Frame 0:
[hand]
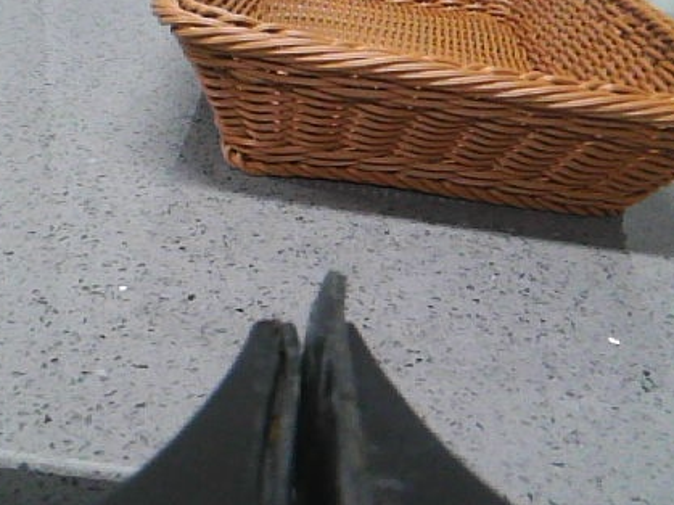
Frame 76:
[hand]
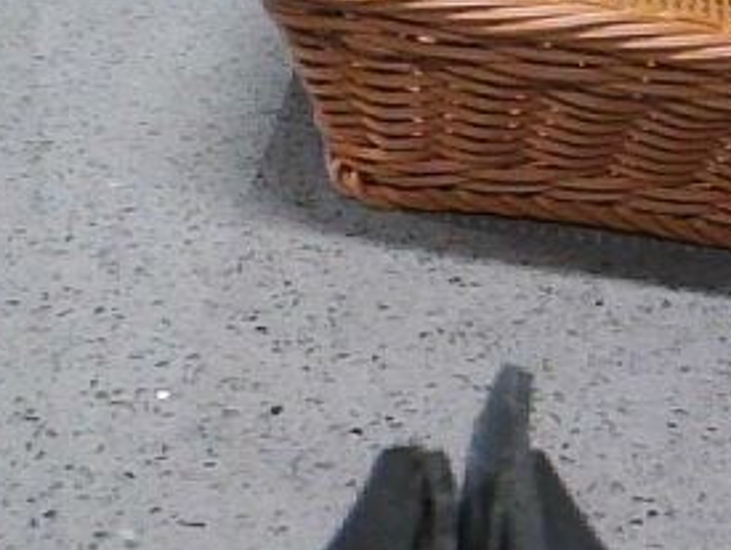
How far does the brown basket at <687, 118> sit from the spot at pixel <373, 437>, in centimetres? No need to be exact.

Approx. 10 centimeters

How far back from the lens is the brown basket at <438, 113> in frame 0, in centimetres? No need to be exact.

Approx. 28 centimeters

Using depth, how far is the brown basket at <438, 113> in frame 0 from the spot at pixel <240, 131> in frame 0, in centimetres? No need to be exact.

Approx. 8 centimeters

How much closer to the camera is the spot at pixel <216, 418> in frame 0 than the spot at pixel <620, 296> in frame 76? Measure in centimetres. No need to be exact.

21 centimeters

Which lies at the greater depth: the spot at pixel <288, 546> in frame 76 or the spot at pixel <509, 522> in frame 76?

The spot at pixel <288, 546> in frame 76

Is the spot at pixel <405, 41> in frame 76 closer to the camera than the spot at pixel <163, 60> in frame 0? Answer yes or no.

Yes

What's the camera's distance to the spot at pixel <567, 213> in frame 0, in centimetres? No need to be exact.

Approx. 34 centimeters

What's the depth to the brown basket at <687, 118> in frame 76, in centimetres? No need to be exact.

Approx. 28 centimeters

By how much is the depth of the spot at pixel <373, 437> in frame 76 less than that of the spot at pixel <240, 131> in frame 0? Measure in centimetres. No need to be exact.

6 centimeters

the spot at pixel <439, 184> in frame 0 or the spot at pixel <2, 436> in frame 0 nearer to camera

The spot at pixel <2, 436> in frame 0

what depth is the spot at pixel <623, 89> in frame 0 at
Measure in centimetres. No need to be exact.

Approx. 28 centimeters

